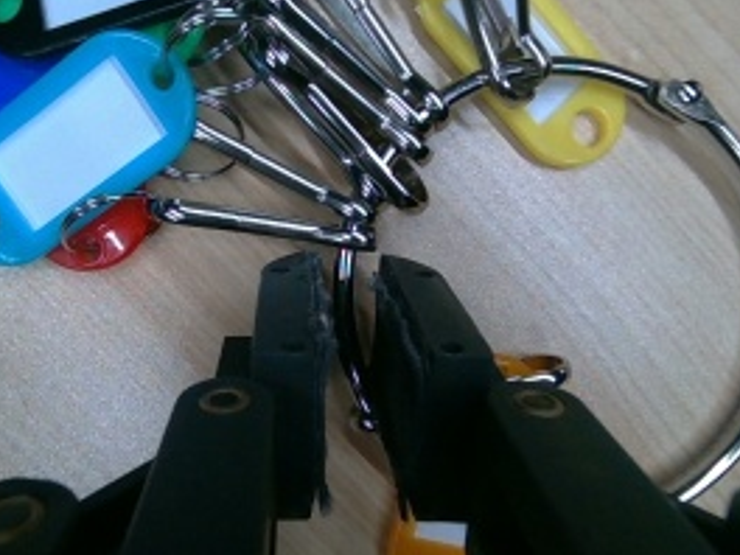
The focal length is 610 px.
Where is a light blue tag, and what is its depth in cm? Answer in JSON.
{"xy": [68, 147], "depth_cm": 9.6}
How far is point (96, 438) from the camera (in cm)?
10.8
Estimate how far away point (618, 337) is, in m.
0.116
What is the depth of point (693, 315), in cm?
11.7
